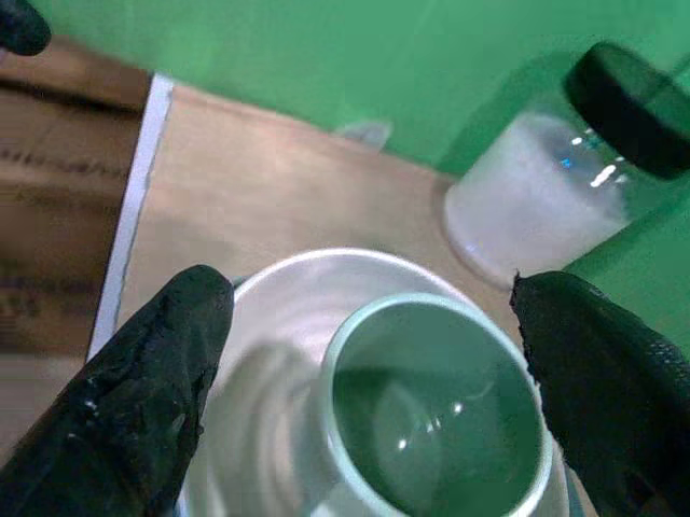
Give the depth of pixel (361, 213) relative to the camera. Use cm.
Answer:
about 30.1 cm
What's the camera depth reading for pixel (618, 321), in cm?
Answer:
about 7.2 cm
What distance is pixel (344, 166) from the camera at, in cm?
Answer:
about 31.8 cm
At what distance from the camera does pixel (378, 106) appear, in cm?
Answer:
about 32.0 cm
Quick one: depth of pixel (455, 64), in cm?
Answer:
about 29.6 cm
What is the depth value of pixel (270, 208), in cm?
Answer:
about 27.1 cm
